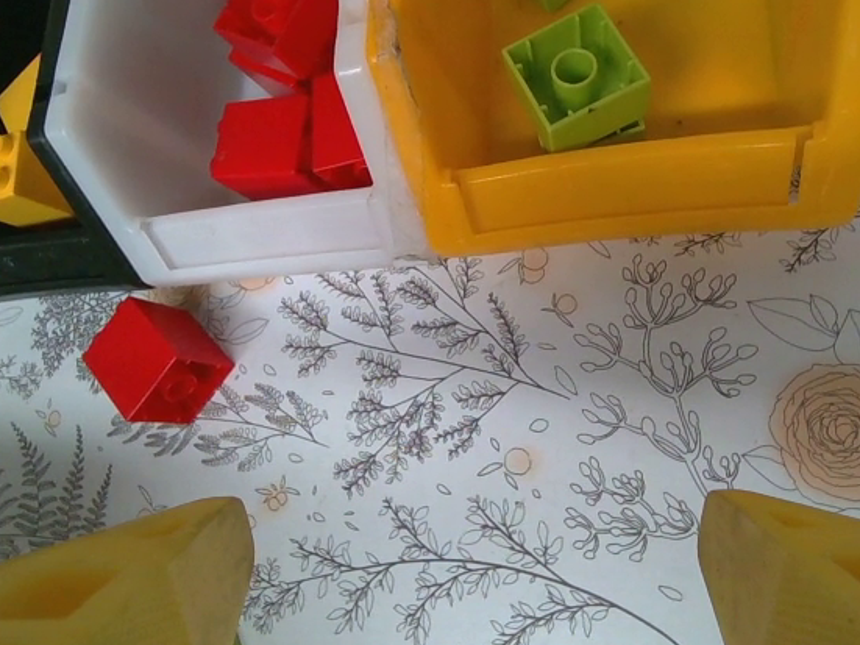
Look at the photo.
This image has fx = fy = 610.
| the red lego seen at (159, 367) est. width | 0.05 m |
| Euclidean distance the red lego seen at (159, 367) to the orange-yellow container seen at (764, 57) | 0.24 m |
| depth to the red lego seen at (159, 367) | 0.22 m |
| depth reading for the white bin seen at (145, 80) | 0.23 m |
